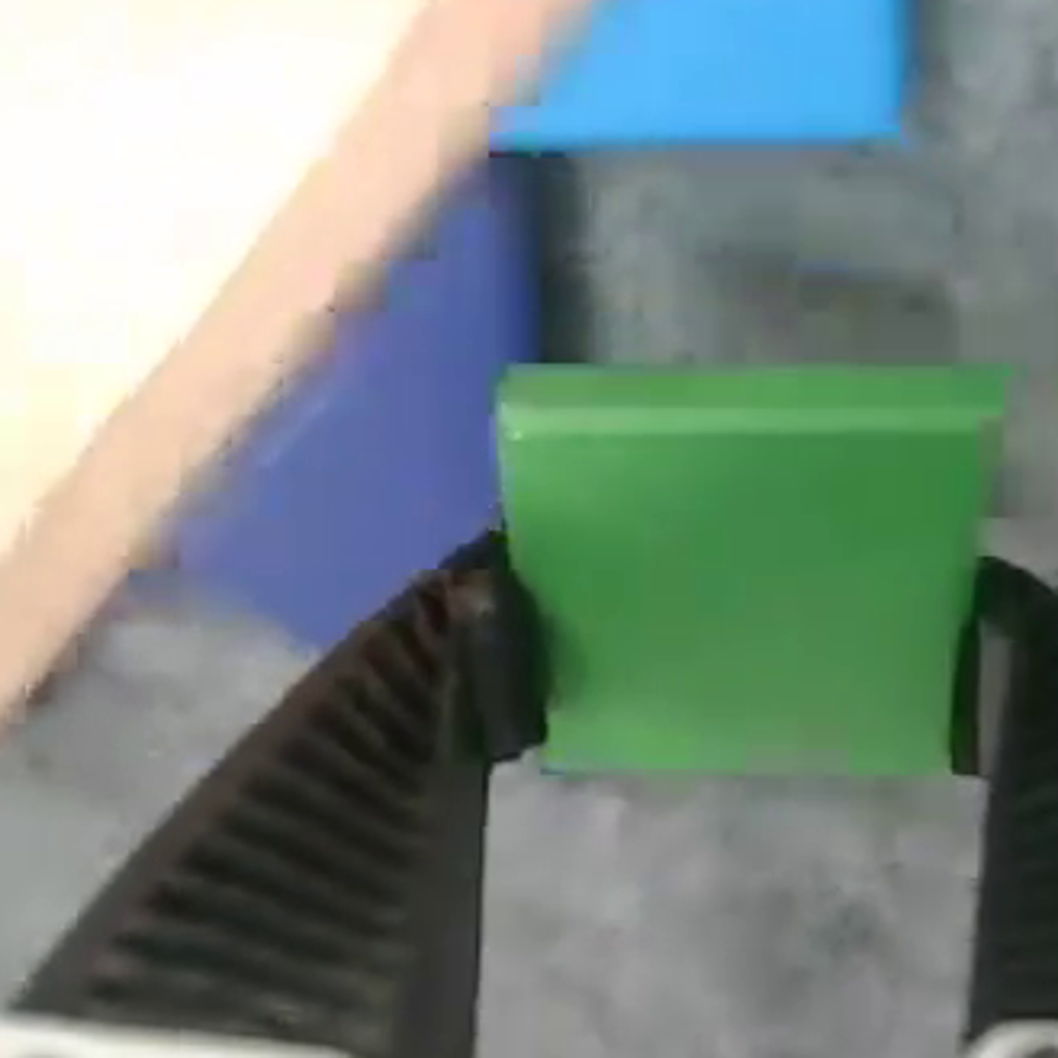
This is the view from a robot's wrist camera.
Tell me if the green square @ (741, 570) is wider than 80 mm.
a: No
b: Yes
a

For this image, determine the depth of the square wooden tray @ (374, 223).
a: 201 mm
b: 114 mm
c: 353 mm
b

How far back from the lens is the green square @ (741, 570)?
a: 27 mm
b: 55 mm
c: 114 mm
c

